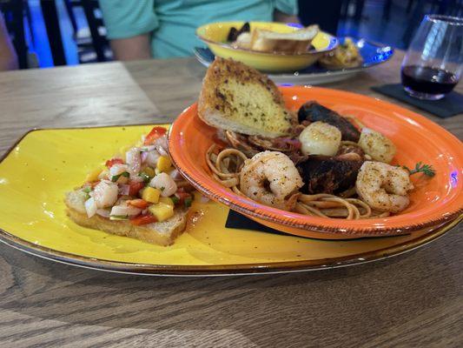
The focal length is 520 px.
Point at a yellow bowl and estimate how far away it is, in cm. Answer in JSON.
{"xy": [264, 58], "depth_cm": 69.3}
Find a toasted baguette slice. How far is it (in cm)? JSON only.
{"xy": [125, 226], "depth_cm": 43.9}
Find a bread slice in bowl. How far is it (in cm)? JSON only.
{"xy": [283, 40], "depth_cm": 70.4}
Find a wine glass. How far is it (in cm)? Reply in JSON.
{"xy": [433, 57], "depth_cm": 68.1}
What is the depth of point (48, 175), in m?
0.495
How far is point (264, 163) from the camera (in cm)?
45.2
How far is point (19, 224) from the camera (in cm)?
42.7
